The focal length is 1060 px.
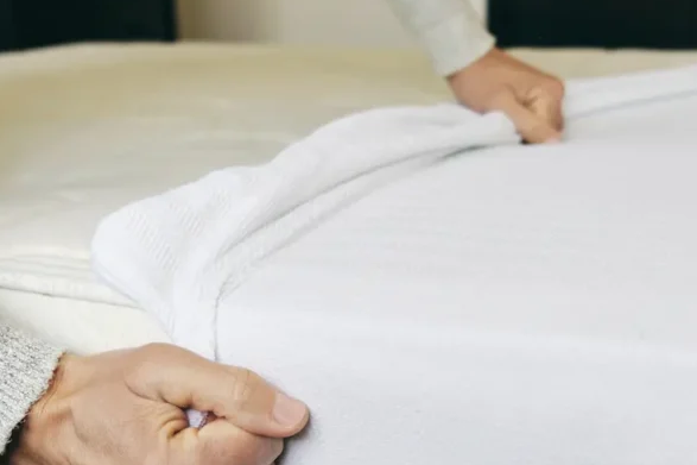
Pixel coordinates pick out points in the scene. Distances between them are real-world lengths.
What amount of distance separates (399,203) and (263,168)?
8cm

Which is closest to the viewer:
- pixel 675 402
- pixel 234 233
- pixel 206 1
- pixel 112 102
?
pixel 675 402

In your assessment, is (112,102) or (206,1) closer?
(112,102)

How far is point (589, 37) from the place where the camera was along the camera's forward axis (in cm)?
289

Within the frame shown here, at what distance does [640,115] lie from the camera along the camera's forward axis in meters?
0.91

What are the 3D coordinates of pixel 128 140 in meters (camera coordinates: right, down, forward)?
(-0.20, -0.08, 0.98)

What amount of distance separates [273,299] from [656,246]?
0.61ft

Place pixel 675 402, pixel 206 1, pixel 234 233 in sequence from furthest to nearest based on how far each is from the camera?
pixel 206 1 → pixel 234 233 → pixel 675 402

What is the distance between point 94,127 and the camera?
104 centimetres

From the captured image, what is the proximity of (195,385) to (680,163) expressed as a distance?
0.36 m

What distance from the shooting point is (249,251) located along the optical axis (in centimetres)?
54

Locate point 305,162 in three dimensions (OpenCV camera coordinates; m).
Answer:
(-0.02, -0.04, 0.61)

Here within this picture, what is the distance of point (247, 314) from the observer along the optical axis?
500 millimetres

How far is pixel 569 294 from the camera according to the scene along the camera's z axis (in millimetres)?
475

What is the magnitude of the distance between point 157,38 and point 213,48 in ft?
4.55

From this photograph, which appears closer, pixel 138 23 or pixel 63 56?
pixel 63 56

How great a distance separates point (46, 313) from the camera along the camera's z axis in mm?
602

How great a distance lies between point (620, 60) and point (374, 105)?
1.48 ft

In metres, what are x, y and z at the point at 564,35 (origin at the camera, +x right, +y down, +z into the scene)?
(0.59, -0.53, 2.91)

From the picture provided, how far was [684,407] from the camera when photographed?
0.43 meters

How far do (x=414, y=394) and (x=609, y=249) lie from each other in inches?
5.0

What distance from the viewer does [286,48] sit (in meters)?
1.76

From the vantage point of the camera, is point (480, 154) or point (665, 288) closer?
point (665, 288)
